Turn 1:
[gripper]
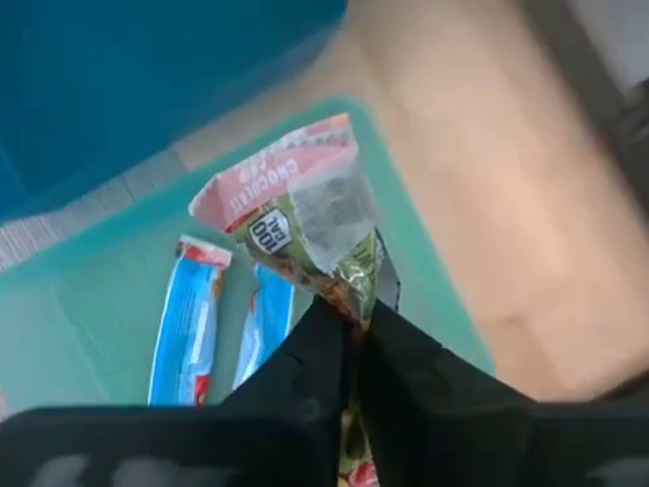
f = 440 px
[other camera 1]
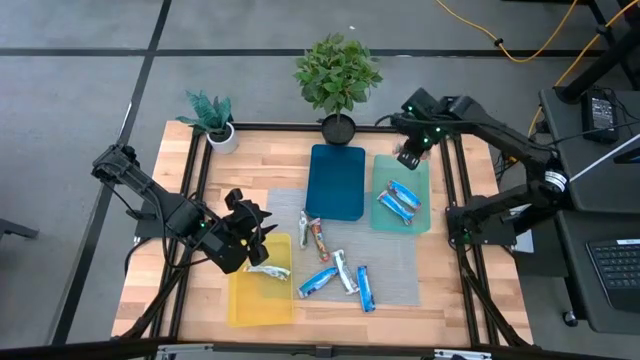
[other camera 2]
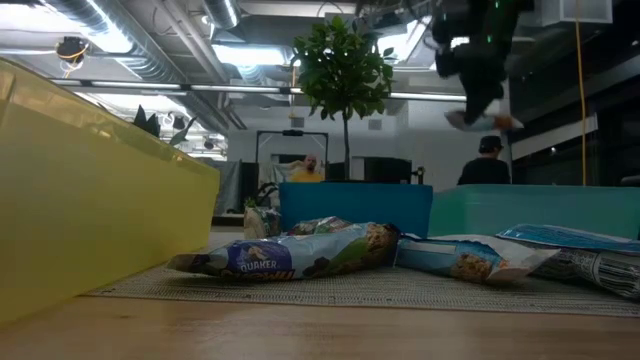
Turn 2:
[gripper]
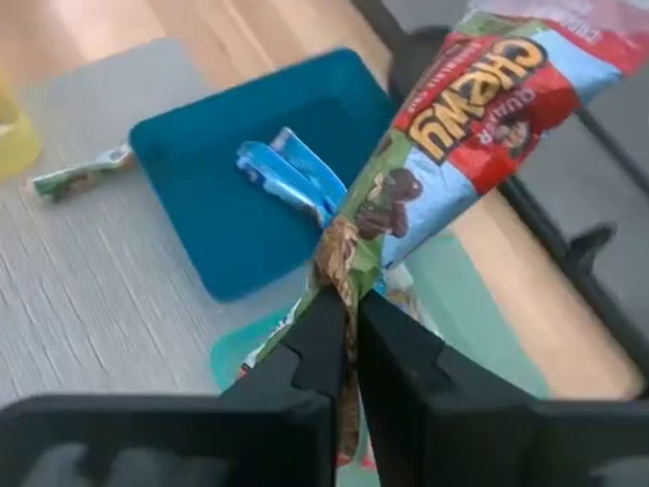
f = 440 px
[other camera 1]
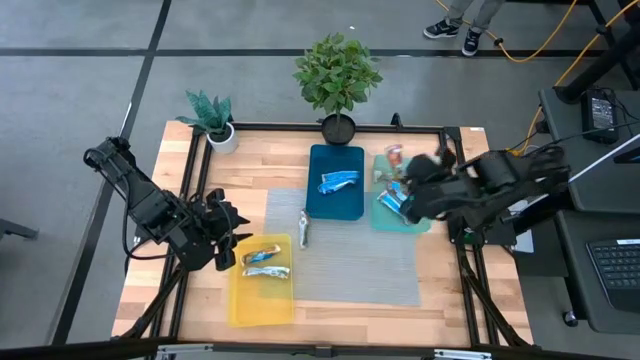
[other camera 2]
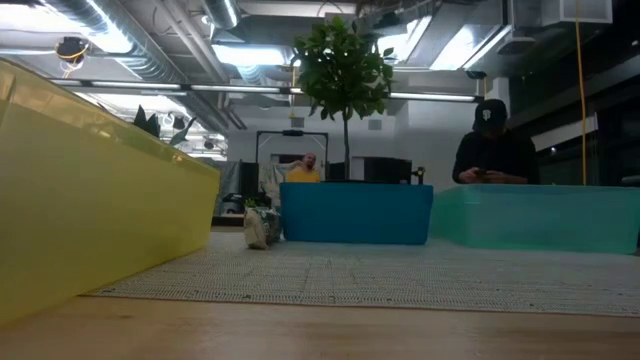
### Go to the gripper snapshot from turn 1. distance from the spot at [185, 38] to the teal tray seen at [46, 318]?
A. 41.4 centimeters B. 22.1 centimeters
B

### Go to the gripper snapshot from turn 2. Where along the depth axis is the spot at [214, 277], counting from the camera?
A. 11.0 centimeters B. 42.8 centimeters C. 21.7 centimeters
B

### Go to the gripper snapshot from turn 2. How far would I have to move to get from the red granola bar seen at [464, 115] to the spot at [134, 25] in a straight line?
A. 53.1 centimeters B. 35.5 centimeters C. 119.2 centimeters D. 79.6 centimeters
A

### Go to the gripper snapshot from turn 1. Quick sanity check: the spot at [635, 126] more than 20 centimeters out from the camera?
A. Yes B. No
A

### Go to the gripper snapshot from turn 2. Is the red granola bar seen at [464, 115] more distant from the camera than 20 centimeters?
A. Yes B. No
B

